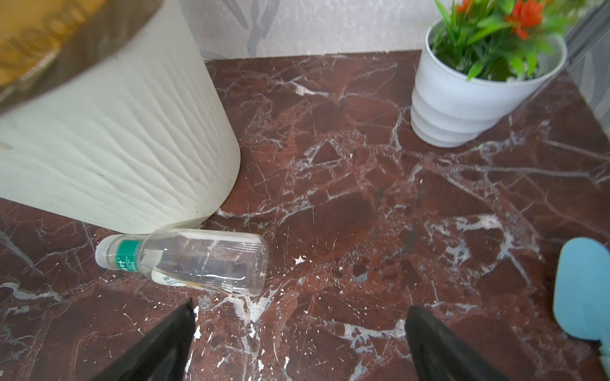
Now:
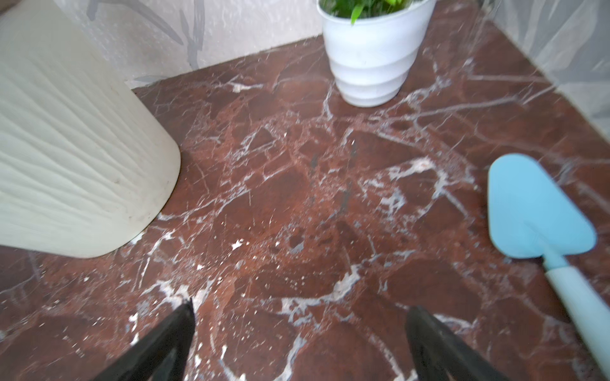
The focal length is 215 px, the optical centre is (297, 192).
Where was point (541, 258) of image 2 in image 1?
[598, 342]
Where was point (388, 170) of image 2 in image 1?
[455, 220]
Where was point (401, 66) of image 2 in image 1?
[489, 123]
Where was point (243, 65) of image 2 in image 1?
[307, 65]
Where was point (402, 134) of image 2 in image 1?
[471, 185]
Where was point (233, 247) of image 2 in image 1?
[296, 261]
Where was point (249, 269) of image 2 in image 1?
[312, 288]
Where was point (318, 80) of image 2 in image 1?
[387, 103]
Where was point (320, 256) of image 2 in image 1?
[383, 290]
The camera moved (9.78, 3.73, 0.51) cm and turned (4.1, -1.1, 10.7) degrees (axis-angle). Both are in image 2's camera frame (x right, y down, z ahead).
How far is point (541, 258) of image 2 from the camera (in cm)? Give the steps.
Same point in image 1: (598, 342)
Lens distortion: small, but non-square pixels can throw off triangulation
Estimated depth: about 18.5 cm
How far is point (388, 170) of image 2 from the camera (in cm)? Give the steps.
Same point in image 1: (455, 220)
Lens distortion: small
Without the rotation = (455, 220) rotated by (-4.1, 1.1, -10.7) degrees = (467, 205)
Shift in x = 467 - 388 = 79 px
Pixels from centre = 467 - 297 = 170 px
Depth = (focal length * move right - pixels from centre * move ahead) / shift = (215 * 9.78 - 170 * 0.51) / 79 = (2102.7 - 86.7) / 79 = 2016 / 79 = 25.5 cm
